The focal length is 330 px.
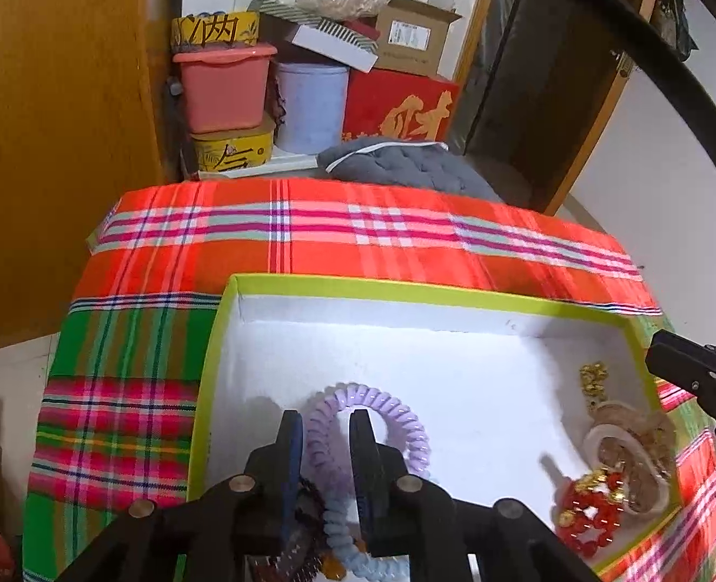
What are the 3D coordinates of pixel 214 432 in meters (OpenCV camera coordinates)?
(-0.055, 0.053, 0.110)

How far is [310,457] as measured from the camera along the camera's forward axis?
0.12m

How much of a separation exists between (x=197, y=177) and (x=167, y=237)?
1.829ft

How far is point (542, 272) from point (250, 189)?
0.810 feet

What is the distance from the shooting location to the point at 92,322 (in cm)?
14.4

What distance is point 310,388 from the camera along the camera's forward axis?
146mm

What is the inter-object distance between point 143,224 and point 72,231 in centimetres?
43.9

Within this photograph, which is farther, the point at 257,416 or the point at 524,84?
the point at 524,84

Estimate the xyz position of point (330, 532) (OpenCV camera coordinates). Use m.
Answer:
(-0.008, 0.087, 0.097)

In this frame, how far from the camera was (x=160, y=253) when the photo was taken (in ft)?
0.60

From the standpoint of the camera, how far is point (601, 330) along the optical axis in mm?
203

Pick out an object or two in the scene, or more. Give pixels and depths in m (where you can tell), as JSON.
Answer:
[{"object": "plaid cloth", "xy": [333, 225], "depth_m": 0.227}, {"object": "red bead bracelet", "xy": [587, 512]}, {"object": "dark toothed hair clip", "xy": [290, 566], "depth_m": 0.087}, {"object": "gold chain", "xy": [592, 382]}, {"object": "open box", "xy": [225, 366], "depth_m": 0.130}, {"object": "purple spiral hair tie", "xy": [403, 409]}]

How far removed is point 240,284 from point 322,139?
2.637 ft

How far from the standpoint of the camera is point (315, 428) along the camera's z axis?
0.426ft

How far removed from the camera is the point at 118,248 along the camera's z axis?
0.18 m

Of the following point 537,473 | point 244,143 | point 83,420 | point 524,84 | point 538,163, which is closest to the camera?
point 83,420

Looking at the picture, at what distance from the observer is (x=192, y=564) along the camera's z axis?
0.137 feet
